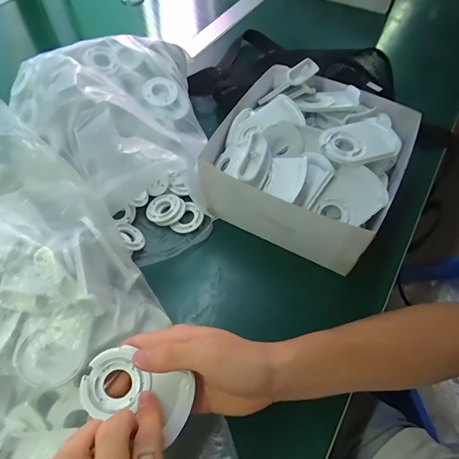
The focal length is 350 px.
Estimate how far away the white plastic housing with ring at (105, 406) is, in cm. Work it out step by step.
Edges: (83, 376), (187, 420)
Actual size ≈ 8.6 cm
Size in pixels = √((187 - 83)² + (420 - 376)²) = 113 px
Distance = focal length × actual size / size in pixels = 350 × 8.6 / 113 = 26.6 cm
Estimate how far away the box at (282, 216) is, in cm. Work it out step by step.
Edges: (221, 122), (392, 202)
Actual size ≈ 22.9 cm
Size in pixels = √((392 - 221)² + (202 - 122)²) = 189 px
Distance = focal length × actual size / size in pixels = 350 × 22.9 / 189 = 42.4 cm
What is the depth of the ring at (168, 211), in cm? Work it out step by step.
Edges: (146, 210), (185, 210)
Actual size ≈ 4.8 cm
Size in pixels = 185 - 146 = 39 px
Distance = focal length × actual size / size in pixels = 350 × 4.8 / 39 = 43.1 cm
